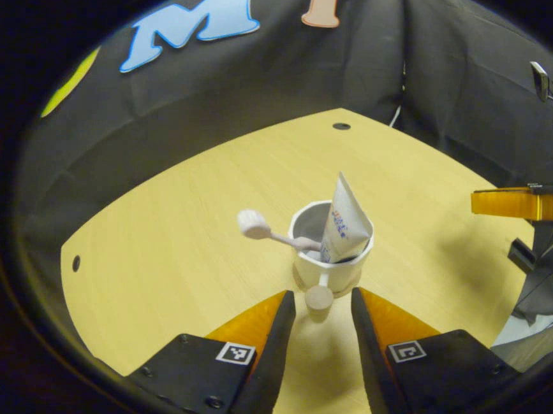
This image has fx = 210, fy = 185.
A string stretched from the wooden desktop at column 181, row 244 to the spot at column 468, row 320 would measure 0.505 meters.
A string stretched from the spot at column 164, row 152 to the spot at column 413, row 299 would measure 0.675 meters.
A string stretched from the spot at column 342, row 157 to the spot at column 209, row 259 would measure 0.379 meters.
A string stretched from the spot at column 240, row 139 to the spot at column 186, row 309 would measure 0.519 meters.
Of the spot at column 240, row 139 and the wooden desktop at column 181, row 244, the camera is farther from the spot at column 240, row 139.
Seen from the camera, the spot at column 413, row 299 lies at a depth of 0.207 meters.
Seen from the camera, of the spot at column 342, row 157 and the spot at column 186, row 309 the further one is the spot at column 342, row 157.
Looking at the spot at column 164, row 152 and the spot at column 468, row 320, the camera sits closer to the spot at column 468, row 320.
